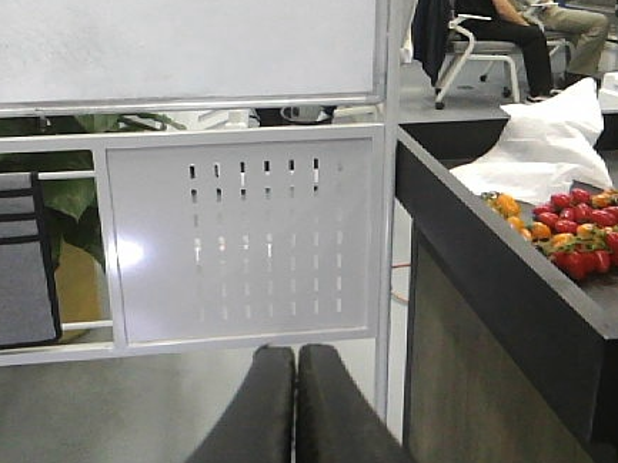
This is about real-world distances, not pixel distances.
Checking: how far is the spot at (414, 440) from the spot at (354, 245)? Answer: 0.395 metres
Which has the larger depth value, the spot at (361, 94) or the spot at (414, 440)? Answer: The spot at (414, 440)
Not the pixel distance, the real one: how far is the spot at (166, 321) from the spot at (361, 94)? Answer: 0.497 metres
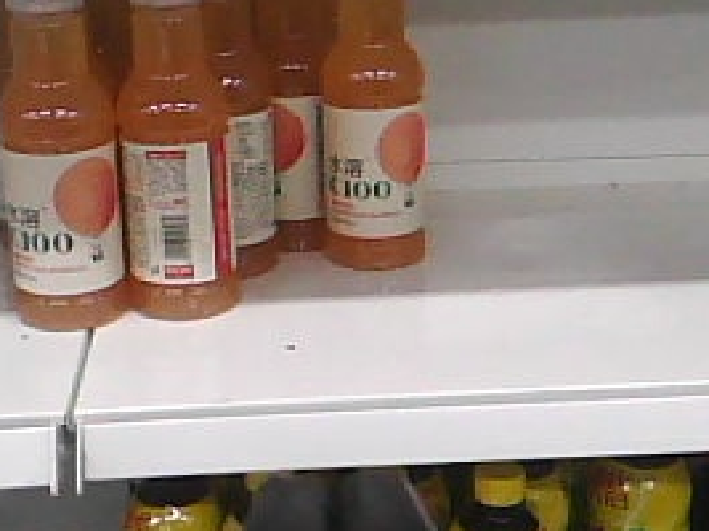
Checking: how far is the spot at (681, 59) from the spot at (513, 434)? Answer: 0.414 metres
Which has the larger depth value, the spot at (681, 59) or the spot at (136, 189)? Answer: The spot at (681, 59)
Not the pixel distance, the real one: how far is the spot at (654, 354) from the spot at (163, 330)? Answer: 0.271 metres
